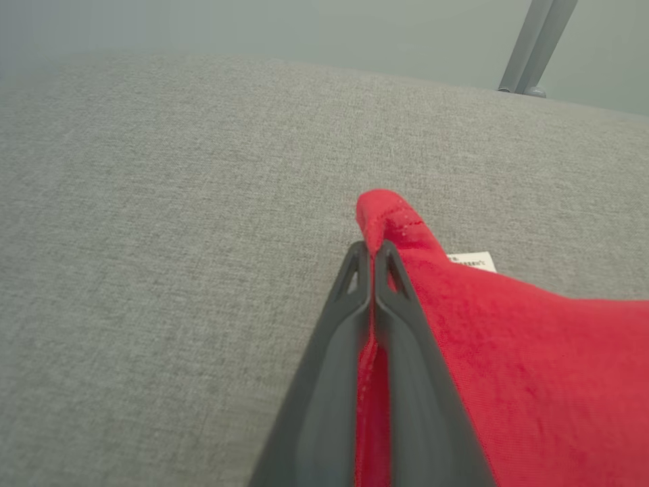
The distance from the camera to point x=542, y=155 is 0.176 m.
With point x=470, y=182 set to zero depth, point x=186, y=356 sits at -0.049 m.
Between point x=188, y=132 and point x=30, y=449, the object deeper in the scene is point x=188, y=132.
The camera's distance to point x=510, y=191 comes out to 0.155 m.
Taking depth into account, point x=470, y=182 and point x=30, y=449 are 0.191 m apart.
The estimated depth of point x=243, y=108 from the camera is 0.203 m.
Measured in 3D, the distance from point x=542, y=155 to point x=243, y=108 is 0.181 m.
